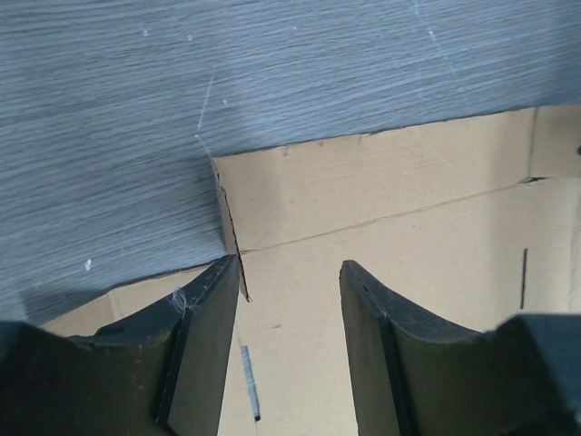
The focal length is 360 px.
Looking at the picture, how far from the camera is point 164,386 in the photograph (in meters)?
0.07

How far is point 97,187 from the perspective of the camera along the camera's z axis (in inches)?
6.94

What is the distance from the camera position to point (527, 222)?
0.30 m

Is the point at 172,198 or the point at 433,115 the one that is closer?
the point at 172,198

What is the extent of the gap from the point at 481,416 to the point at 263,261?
17.7 cm

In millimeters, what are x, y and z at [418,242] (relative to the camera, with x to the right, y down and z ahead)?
(93, 17, 259)

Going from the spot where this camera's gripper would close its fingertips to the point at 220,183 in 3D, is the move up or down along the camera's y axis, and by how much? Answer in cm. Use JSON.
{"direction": "up", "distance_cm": 3.7}

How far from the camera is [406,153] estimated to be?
23.8 cm

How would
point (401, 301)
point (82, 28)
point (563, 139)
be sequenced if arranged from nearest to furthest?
point (401, 301), point (82, 28), point (563, 139)

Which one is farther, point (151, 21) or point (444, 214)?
point (444, 214)

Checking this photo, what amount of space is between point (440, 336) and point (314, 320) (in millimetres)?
181

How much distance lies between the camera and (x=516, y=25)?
250 mm

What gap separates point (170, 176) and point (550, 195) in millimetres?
311

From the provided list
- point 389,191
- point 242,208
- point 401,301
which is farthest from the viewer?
point 389,191

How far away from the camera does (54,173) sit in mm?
168

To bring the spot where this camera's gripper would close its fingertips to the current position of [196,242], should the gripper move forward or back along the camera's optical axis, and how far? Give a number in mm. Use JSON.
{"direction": "forward", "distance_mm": 51}

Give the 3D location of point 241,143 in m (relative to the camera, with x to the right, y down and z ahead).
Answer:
(-0.027, -0.042, 0.198)

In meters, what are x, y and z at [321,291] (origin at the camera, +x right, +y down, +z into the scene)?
(0.020, 0.048, 0.237)

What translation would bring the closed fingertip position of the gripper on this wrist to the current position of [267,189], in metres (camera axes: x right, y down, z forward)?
(-0.012, -0.035, 0.059)

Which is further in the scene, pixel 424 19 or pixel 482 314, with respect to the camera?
pixel 482 314

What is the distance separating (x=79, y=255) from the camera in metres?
0.18

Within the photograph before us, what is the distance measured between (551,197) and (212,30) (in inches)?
11.96

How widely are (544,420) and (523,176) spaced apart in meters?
0.31

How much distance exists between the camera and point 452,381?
0.05 meters

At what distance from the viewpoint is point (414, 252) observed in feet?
0.85

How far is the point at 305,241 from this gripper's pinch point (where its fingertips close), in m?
0.08

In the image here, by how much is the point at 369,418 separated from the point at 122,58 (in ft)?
0.59
